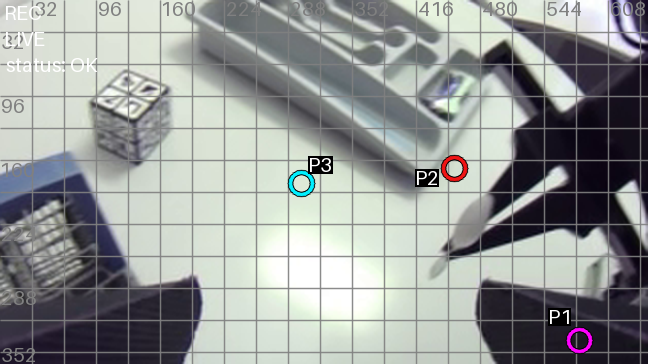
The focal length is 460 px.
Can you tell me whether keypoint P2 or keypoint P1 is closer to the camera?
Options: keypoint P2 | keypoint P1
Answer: keypoint P1
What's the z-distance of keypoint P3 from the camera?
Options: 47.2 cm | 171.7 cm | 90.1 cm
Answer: 47.2 cm
